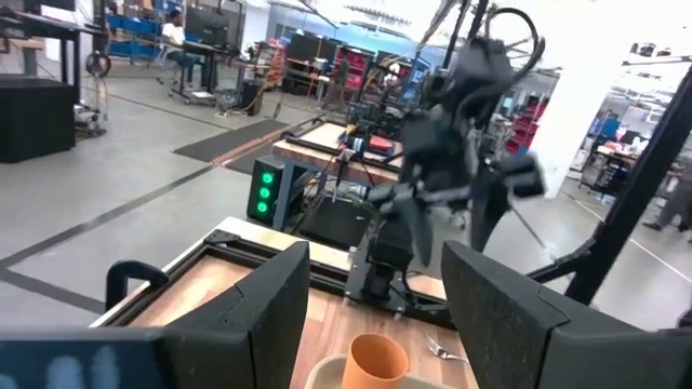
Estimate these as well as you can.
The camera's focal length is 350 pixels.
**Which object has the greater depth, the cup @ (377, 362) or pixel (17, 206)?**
Pixel (17, 206).

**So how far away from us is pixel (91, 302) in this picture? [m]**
1.591 m.

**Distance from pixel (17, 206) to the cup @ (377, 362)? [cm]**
263.7 cm.

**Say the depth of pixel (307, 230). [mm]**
2147 mm.

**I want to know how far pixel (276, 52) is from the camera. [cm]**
529.9 cm.

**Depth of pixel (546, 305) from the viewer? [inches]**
2.6 in.

